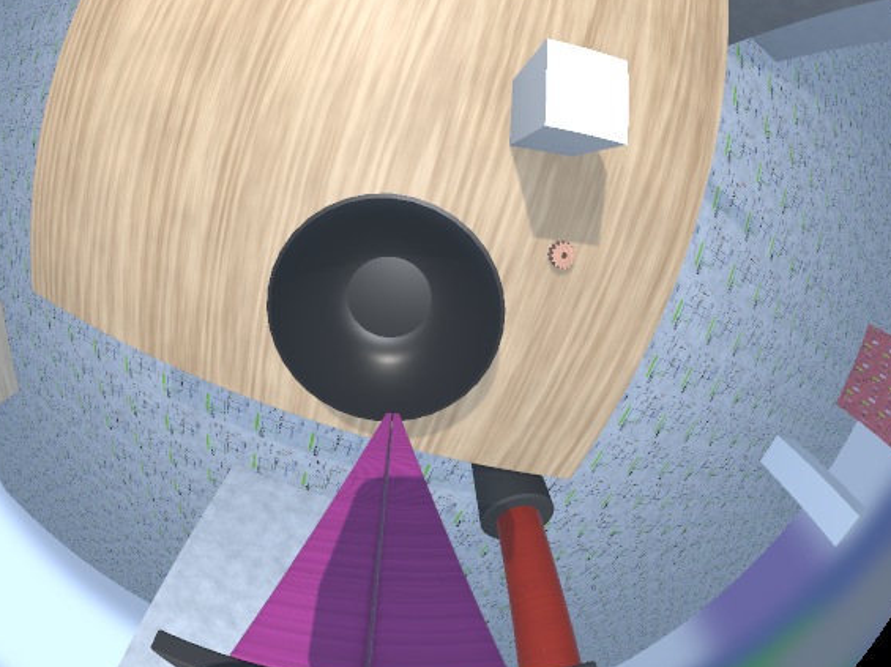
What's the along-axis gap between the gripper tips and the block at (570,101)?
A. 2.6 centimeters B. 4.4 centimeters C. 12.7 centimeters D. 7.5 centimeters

D

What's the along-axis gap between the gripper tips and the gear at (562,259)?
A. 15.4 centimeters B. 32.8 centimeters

A

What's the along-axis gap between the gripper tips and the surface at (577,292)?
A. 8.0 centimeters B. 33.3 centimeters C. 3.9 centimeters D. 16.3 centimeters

D

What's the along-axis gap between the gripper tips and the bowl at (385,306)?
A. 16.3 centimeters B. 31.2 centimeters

A

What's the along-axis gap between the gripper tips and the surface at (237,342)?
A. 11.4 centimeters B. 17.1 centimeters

B

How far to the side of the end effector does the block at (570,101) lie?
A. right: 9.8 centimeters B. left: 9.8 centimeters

A

